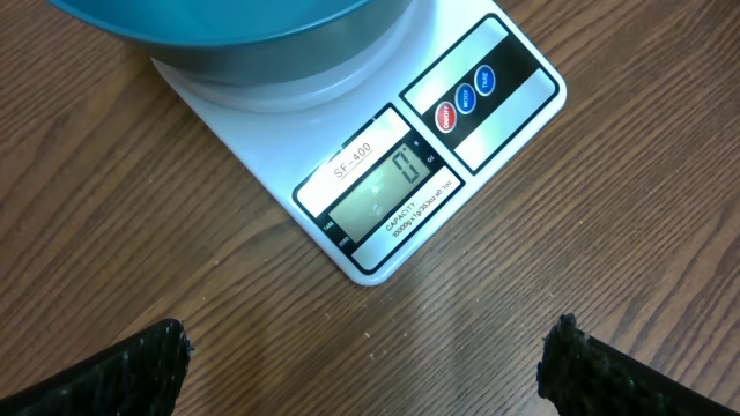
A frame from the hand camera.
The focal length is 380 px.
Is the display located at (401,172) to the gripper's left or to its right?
Right
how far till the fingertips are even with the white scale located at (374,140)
10.9 centimeters
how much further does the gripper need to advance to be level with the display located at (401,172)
10.3 centimeters
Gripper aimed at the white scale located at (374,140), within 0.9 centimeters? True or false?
False
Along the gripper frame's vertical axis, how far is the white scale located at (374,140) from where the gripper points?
2.1 centimeters up
